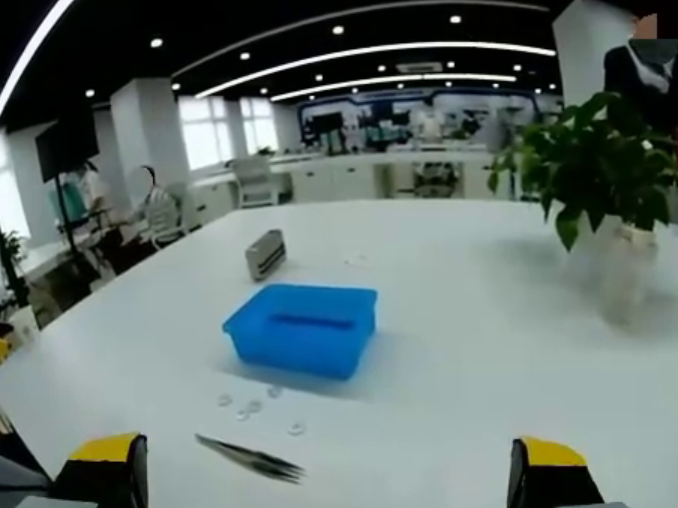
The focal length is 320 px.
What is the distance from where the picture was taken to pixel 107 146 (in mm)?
3715

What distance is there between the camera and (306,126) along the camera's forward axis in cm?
558.6

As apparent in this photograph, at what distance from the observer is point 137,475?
2.55 inches

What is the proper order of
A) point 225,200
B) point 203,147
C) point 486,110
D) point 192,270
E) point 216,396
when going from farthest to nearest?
1. point 203,147
2. point 486,110
3. point 225,200
4. point 192,270
5. point 216,396

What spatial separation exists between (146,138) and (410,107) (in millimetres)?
4197

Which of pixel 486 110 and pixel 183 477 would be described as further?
pixel 486 110

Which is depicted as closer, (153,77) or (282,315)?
(282,315)

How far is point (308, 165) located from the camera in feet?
9.379

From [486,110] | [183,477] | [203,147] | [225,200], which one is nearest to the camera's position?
[183,477]

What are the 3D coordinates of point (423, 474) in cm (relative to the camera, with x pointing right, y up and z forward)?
(7.1, -17.5, 20.5)

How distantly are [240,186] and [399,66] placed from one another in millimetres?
3748

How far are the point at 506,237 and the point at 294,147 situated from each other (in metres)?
5.669

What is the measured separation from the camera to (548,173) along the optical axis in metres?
0.441

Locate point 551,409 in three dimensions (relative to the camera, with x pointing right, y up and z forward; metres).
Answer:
(0.214, -0.146, 0.235)

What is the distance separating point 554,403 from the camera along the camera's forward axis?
0.240m

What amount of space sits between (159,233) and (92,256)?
571 mm

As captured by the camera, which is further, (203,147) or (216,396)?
(203,147)

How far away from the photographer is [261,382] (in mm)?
334

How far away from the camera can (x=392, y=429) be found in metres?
0.255

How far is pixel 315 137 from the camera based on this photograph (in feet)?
18.278

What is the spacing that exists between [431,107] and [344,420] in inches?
222.27

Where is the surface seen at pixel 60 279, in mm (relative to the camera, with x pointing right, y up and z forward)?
(-2264, -130, 1852)

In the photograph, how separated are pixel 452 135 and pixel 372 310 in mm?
5056
